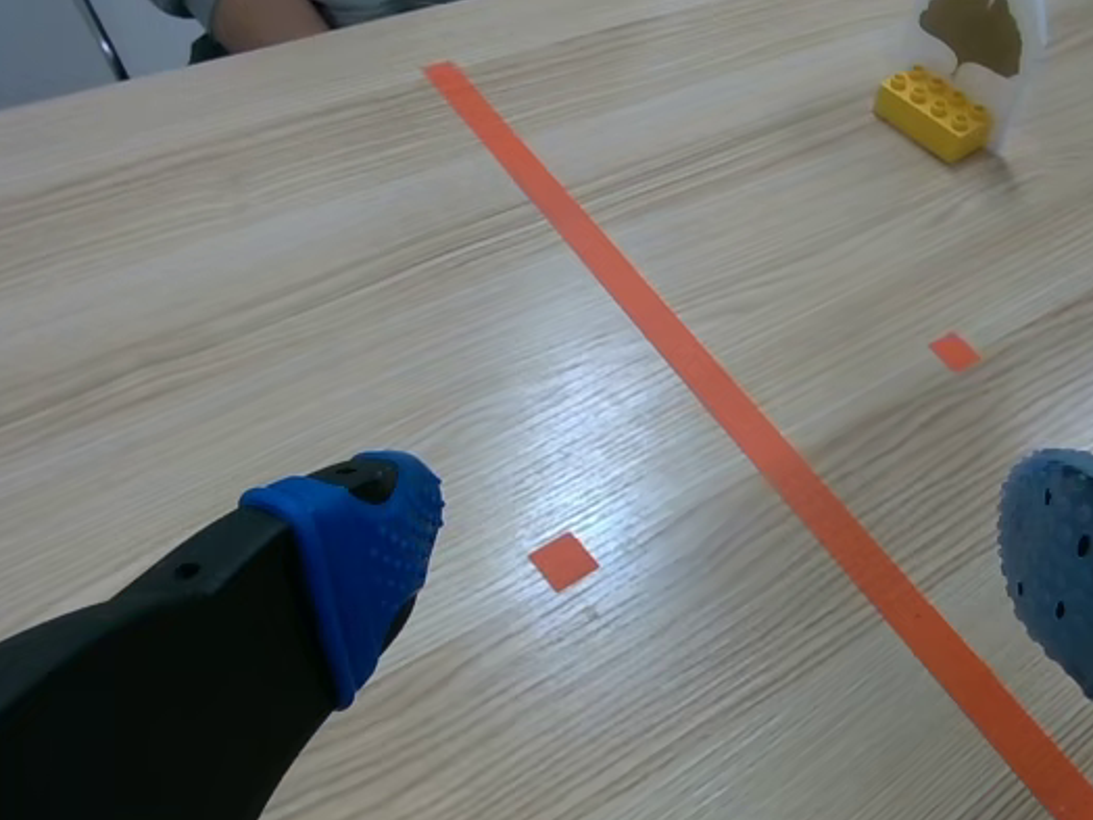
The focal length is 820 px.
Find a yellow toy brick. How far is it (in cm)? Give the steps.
Position in the image: (920, 103)
Edge pixels: (885, 79), (981, 145)
Apparent size = sqrt((981 - 885)^2 + (145 - 79)^2) = 116 px
Physical size: about 7.0 cm
Depth = focal length * physical size / apparent size = 820 * 7.0 / 116 = 49.5 cm
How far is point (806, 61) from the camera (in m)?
0.532
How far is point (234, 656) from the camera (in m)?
0.082
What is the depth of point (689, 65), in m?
0.517
